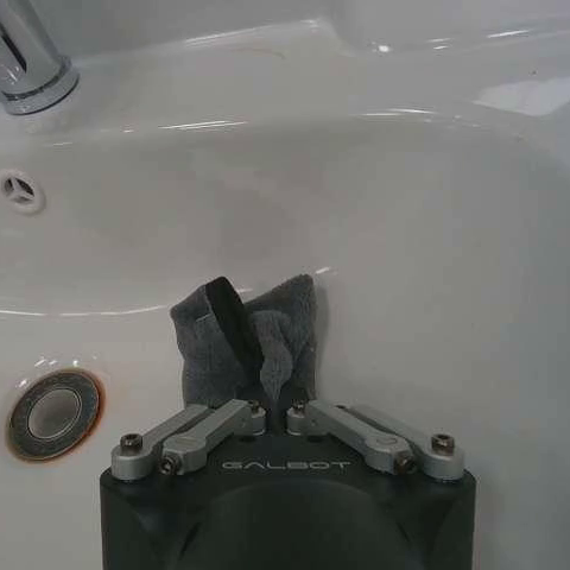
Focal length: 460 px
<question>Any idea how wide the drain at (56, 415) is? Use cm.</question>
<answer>~6.2 cm.</answer>
